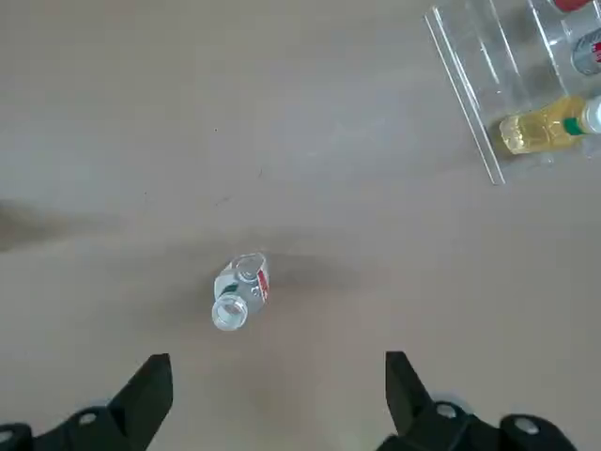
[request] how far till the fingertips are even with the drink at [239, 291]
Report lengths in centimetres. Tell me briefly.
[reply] Roughly 28.8 centimeters.
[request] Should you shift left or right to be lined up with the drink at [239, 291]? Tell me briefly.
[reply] Going by the photo, left.
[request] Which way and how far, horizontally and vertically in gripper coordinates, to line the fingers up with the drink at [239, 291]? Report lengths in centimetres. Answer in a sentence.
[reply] It's 6.9 centimeters left and 5.9 centimeters down in the gripper's frame.
